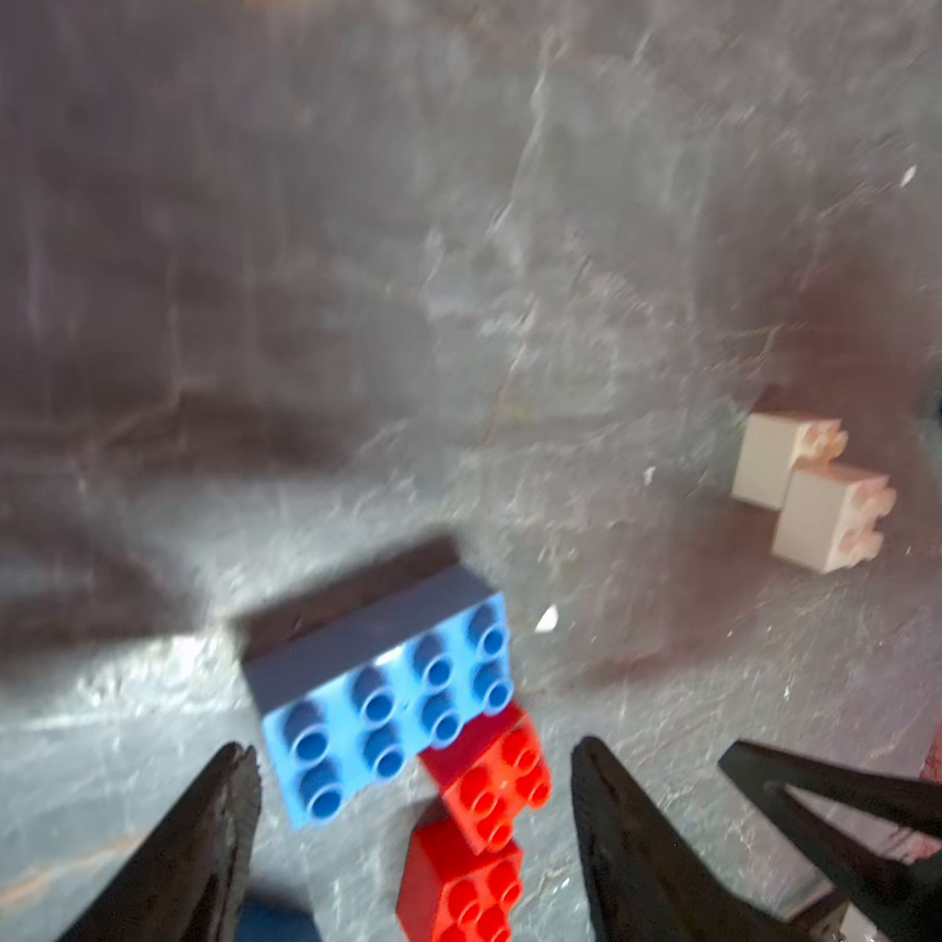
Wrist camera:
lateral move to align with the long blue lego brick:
9 mm left
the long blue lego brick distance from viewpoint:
116 mm
